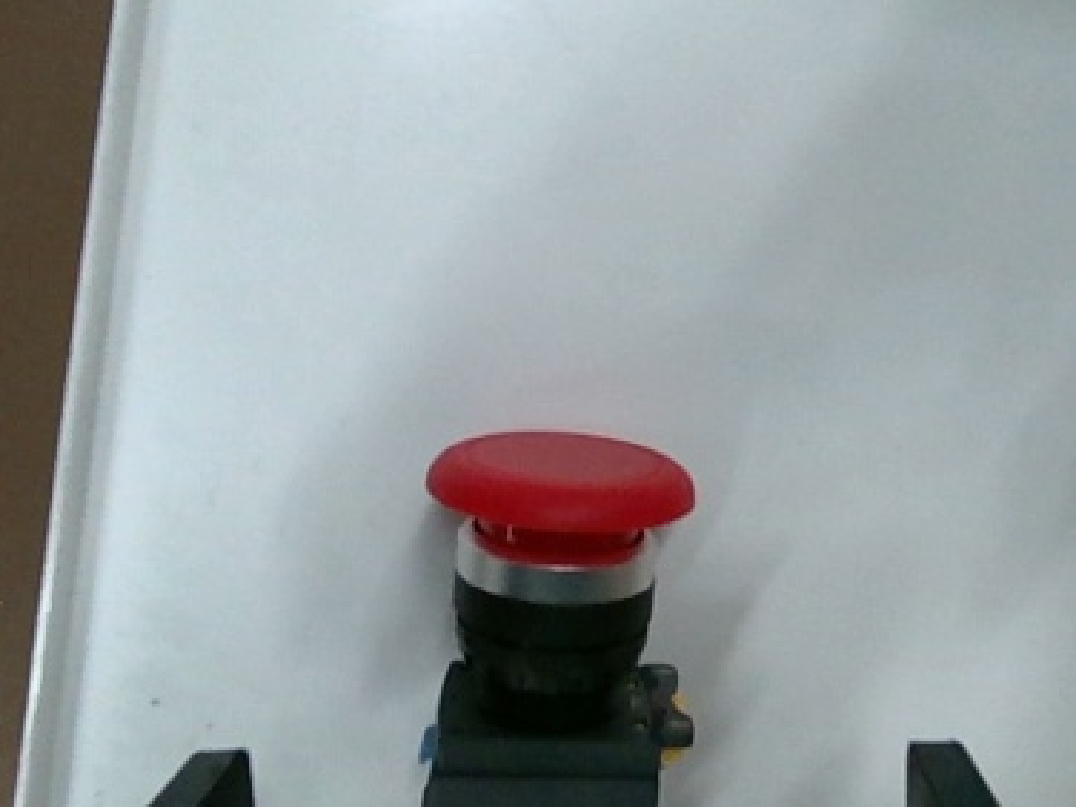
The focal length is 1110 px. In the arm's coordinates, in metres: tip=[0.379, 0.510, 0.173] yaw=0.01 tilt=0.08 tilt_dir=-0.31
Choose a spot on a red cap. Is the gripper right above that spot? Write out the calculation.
Red cap: pixel (548, 499)
Going straight down, the gripper lands at: (580, 765)
Error right in the picture ≈ -0.003 m
Error up in the picture ≈ 0.042 m
Picture right, in the arm's axes = (cos(yaw), sin(yaw)) = (cos(0.01), sin(0.01)) = (1.000, 0.010)
Picture up, in the arm's axes = (-sin(yaw), cos(yaw)) = (-0.010, 1.000)
Move = error right × picture right + error up × picture up = -0.003 × (1.000, 0.010) + 0.042 × (-0.010, 1.000) = (-0.003, 0.042) m
Goal = tip + move = (0.379, 0.510) + (-0.003, 0.042) = (0.376, 0.552) m
Distance to move = √((-0.003)² + 0.042²) = 0.042 m
Lined up (within 0.02 m)? 0.042 ≥ 0.02, so no
